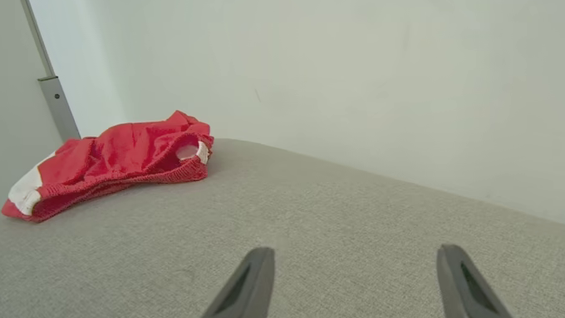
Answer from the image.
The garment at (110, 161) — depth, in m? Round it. 0.52 metres
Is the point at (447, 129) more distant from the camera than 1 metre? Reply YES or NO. NO
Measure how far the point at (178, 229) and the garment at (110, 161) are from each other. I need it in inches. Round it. 7 inches
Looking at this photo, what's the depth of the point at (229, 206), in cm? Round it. 41 centimetres
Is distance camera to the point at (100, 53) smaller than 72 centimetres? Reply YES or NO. NO
